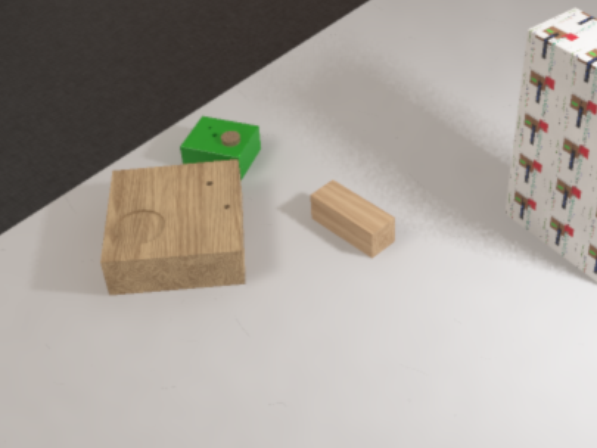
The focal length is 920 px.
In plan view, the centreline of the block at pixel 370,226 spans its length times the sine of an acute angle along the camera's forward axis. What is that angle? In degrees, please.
~46°
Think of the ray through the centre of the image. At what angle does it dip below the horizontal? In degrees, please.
~43°
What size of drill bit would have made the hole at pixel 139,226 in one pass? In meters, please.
~0.055 m
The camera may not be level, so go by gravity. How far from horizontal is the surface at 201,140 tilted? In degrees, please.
~0°
